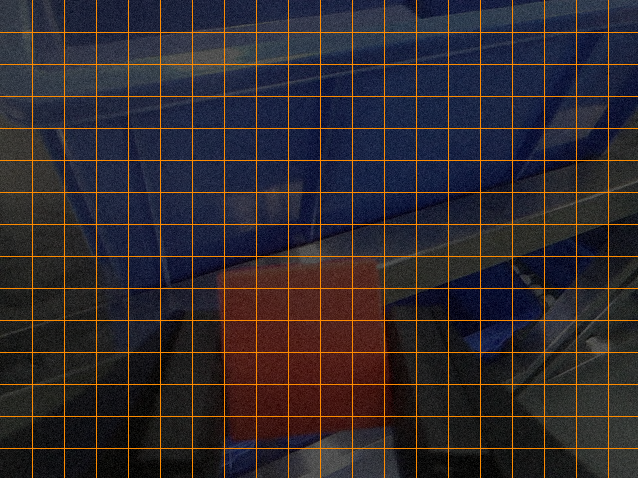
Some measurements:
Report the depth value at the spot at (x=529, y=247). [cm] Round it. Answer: 42 cm
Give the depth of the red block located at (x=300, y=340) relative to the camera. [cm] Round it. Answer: 10 cm
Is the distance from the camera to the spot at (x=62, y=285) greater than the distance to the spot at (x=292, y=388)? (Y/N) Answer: Y
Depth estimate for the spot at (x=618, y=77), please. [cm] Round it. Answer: 38 cm
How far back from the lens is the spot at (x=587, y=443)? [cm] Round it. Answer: 112 cm
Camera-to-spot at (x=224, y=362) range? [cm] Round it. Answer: 10 cm
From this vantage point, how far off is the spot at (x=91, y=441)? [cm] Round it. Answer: 7 cm
